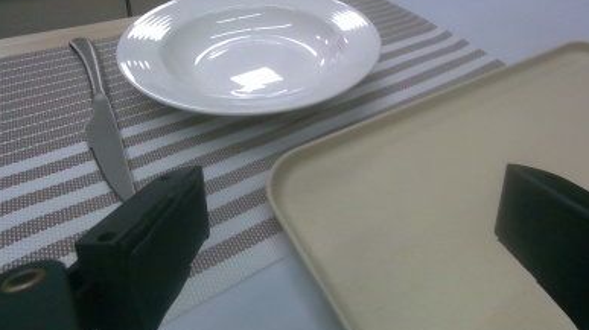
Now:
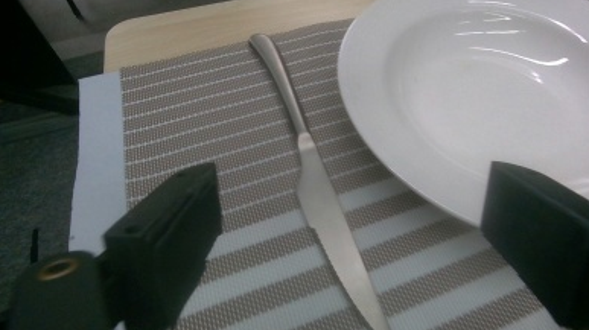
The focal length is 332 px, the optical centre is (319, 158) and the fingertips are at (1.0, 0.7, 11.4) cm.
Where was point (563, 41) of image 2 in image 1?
[285, 15]
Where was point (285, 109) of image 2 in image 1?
[90, 82]
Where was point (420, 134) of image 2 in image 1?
[196, 81]
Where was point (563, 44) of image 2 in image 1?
[286, 16]
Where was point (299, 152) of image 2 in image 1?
[93, 106]
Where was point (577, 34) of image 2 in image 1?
[288, 7]
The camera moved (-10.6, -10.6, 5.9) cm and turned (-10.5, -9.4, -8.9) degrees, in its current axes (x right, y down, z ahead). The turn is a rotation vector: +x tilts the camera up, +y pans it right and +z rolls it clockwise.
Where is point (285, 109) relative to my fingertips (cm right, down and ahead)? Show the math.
Match in image 1: (90, 82)
Lens distortion: small
Corrected for the turn = (90, 82) rotated by (10.5, 9.4, 8.9) degrees = (169, -6)
Parallax in x = 169 - 285 = -116 px
Pixels from centre = 169 - 319 = -150 px
Depth = (focal length × move right - pixels from centre × move ahead) / parallax = (332 × (-10.6) - (-150) × 5.9) / (-116) = (-3519.2 - (-885)) / (-116) = -2634.2 / (-116) = 22.7 cm
Right of the camera = (x - centre x) × depth / focal length = (285 - 319) × 22.7 / 332 = -2.3 cm
Down from the camera = (y - centre y) × depth / focal length = (109 - 158) × 22.7 / 332 = -3.4 cm
From the fingertips = (right, down, depth) - fingertips = (-2.3, -3.4, 22.7) - (1.0, 0.7, 11.4) = (-3.3, -4.1, 11.3) cm
If I closed now, would that point be between the fingertips? no
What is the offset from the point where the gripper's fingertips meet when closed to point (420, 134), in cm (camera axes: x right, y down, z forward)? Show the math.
Match in image 1: (196, 81)
Lens distortion: small
Corrected for the turn = (196, 81) rotated by (10.5, 9.4, 8.9) degrees = (267, 4)
Parallax in x = 267 - 420 = -153 px
Pixels from centre = 267 - 319 = -52 px
Depth = (focal length × move right - pixels from centre × move ahead) / parallax = (332 × (-10.6) - (-52) × 5.9) / (-153) = (-3519.2 - (-306.8)) / (-153) = -3212.4 / (-153) = 21.0 cm
Right of the camera = (x - centre x) × depth / focal length = (420 - 319) × 21.0 / 332 = 6.4 cm
Down from the camera = (y - centre y) × depth / focal length = (134 - 158) × 21.0 / 332 = -1.5 cm
From the fingertips = (right, down, depth) - fingertips = (6.4, -1.5, 21.0) - (1.0, 0.7, 11.4) = (5.4, -2.2, 9.6) cm
If I closed now, would that point be between the fingertips? no
